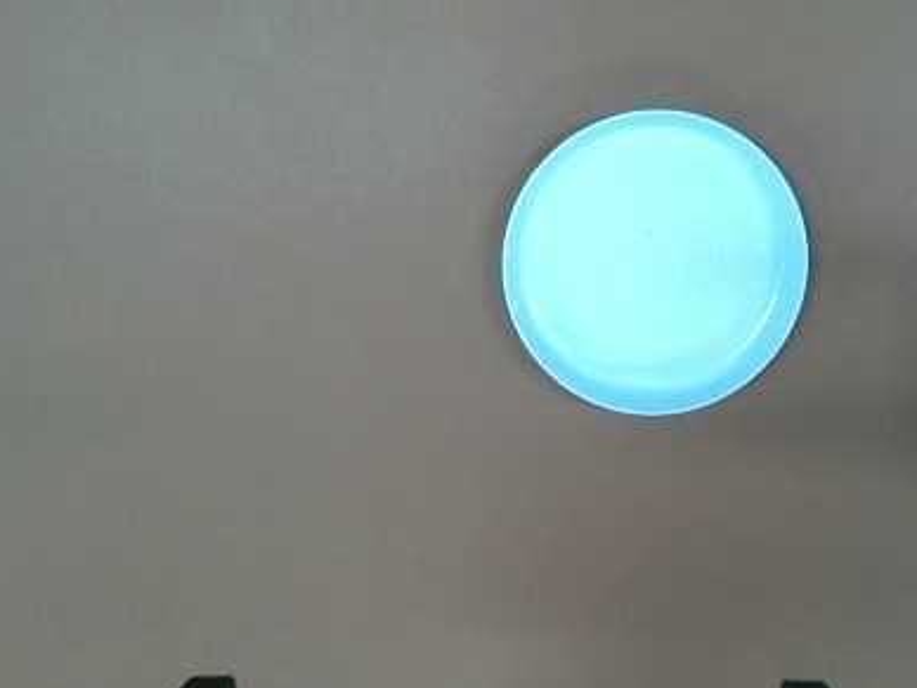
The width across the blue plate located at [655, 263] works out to 185 millimetres.
